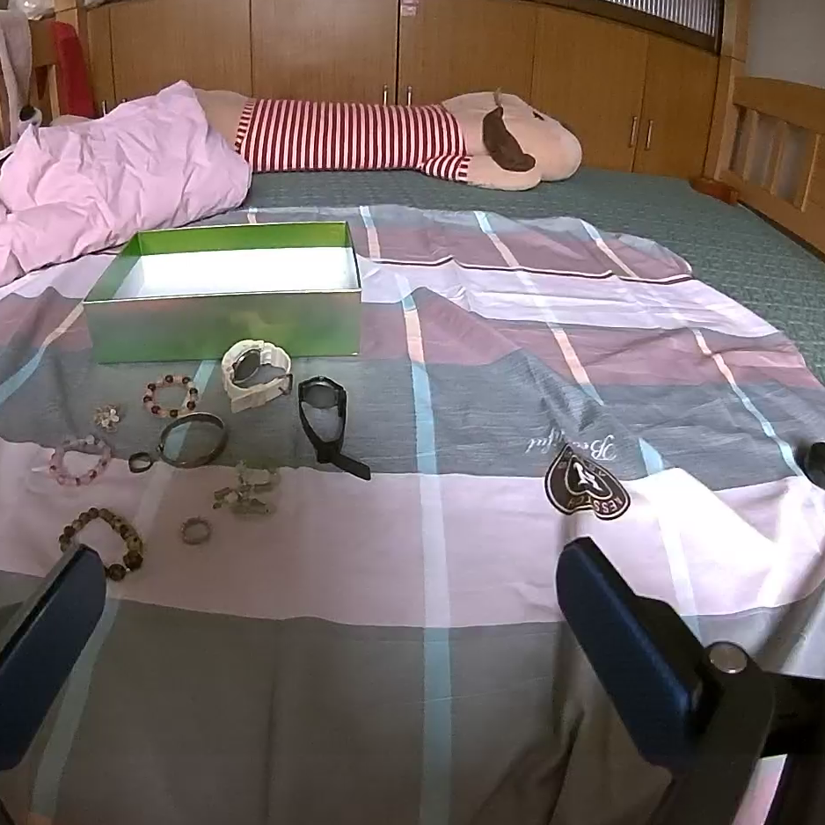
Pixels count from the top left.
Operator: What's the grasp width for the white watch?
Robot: 6.6cm.
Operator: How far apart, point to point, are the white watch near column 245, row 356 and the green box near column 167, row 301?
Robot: 9.2cm.
